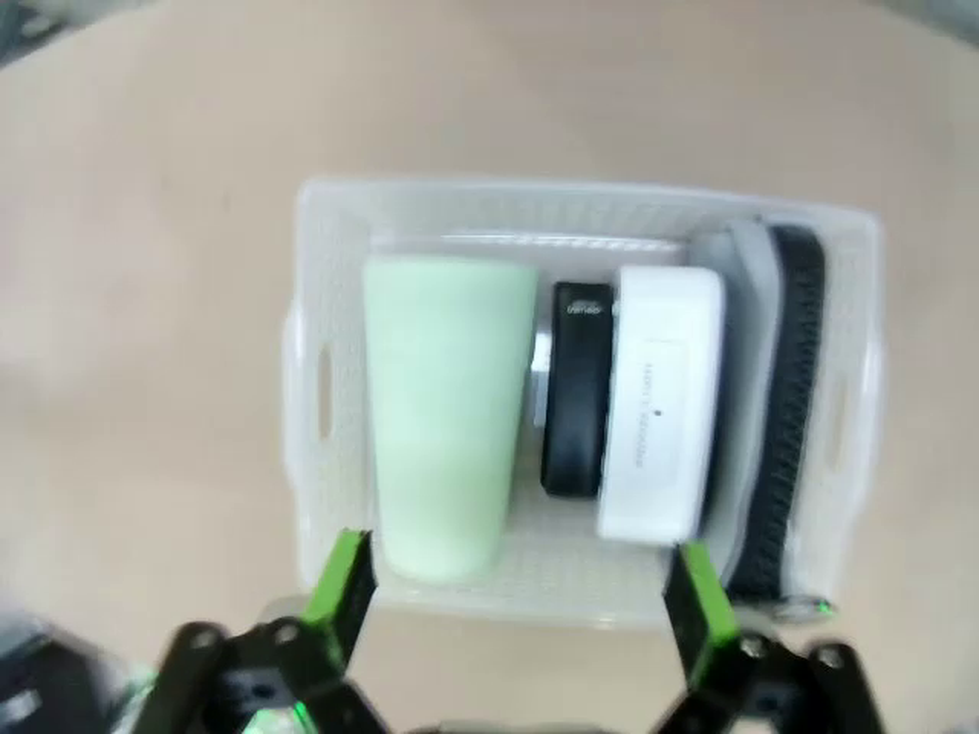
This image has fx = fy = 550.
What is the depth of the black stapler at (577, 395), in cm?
28.5
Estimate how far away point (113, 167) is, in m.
0.340
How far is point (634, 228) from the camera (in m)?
0.286
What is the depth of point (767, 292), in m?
0.208
